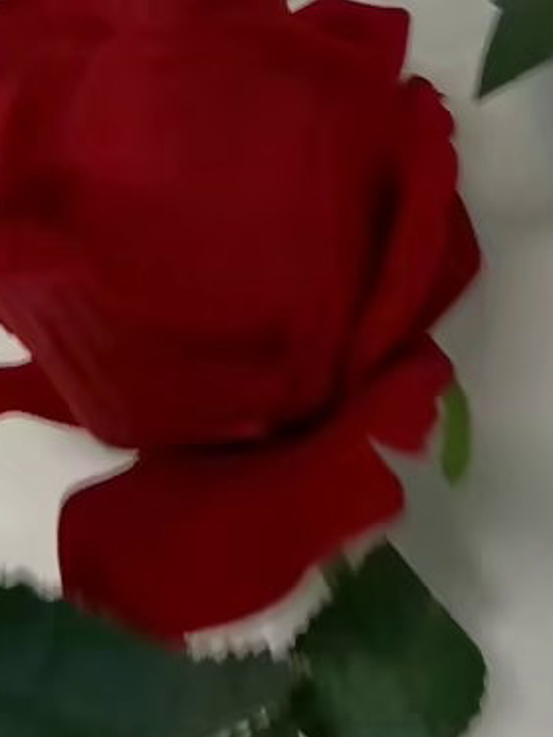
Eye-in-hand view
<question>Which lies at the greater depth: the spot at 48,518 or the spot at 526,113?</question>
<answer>The spot at 48,518.</answer>
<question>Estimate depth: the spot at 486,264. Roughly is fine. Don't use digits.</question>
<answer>Thirteen centimetres.</answer>
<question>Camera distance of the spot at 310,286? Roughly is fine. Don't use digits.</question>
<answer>Nine centimetres.</answer>
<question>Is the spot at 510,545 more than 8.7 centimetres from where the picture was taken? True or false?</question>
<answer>True.</answer>
